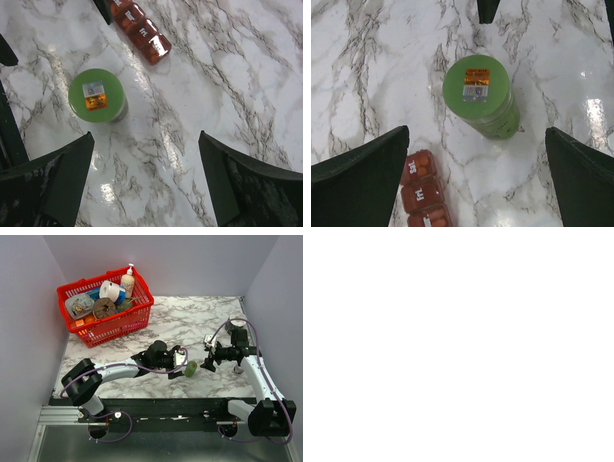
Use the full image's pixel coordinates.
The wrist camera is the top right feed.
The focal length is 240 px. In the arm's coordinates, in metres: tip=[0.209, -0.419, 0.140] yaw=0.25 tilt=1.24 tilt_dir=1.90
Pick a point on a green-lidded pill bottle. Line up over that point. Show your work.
Green-lidded pill bottle: pixel (476, 89)
Where the gripper would land: (506, 158)
Offset right in the image ~ -0.004 m
Offset up in the image ~ 0.035 m
Image right, in the arm's axes = (cos(yaw), sin(yaw)) = (cos(0.25), sin(0.25)) = (0.969, 0.247)
Image up, in the arm's axes = (-sin(yaw), cos(yaw)) = (-0.247, 0.969)
Move = offset right * image right + offset up * image up = -0.004 * (0.969, 0.247) + 0.035 * (-0.247, 0.969) = (-0.013, 0.033) m
Target = tip + move = (0.209, -0.419) + (-0.013, 0.033) = (0.196, -0.386) m
Distance to move = sqrt((-0.013)**2 + 0.033**2) = 0.035 m
Lined up already (within 0.02 m)? 0.035 >= 0.02, so no
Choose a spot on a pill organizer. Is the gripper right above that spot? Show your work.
Pill organizer: pixel (424, 206)
Where the gripper would land: (506, 158)
Offset right in the image ~ -0.079 m
Offset up in the image ~ -0.047 m
Image right, in the arm's axes = (cos(yaw), sin(yaw)) = (cos(0.25), sin(0.25)) = (0.969, 0.247)
Image up, in the arm's axes = (-sin(yaw), cos(yaw)) = (-0.247, 0.969)
Move = offset right * image right + offset up * image up = -0.079 * (0.969, 0.247) + (-0.047) * (-0.247, 0.969) = (-0.065, -0.065) m
Target = tip + move = (0.209, -0.419) + (-0.065, -0.065) = (0.144, -0.484) m
Distance to move = sqrt((-0.065)**2 + (-0.065)**2) = 0.092 m
Lined up (within 0.02 m)? 0.092 >= 0.02, so no
